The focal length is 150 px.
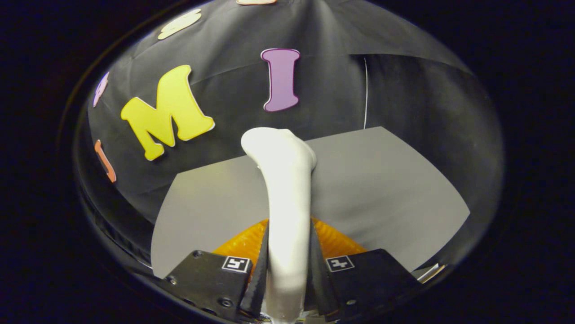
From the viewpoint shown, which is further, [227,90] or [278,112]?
[278,112]

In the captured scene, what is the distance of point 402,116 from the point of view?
0.343 meters

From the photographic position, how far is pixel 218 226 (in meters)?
0.142

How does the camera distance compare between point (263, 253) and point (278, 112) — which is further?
point (278, 112)

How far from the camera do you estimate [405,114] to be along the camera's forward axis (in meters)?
0.327

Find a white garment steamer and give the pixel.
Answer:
[284,188]

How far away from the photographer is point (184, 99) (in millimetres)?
328

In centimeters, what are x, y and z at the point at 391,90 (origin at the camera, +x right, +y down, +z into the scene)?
(32.9, -27.6, 32.3)

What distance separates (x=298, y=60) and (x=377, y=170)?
0.475 metres

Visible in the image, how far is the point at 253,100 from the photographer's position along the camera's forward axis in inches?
17.53

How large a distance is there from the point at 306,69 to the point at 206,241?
22.75 inches

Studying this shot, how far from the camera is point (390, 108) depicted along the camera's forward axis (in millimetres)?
374

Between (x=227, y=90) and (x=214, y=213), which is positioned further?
(x=227, y=90)

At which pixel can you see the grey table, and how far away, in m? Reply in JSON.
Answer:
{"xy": [387, 188], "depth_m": 0.148}

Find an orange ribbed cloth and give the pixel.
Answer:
(334,241)

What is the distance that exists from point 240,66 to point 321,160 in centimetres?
43.3

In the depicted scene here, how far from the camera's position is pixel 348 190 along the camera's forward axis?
0.160 meters

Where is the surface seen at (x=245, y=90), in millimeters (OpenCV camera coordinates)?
(-156, -283, 409)

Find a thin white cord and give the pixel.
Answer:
(366, 94)

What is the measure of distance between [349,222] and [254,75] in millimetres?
511

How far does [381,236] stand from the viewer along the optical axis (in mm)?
102
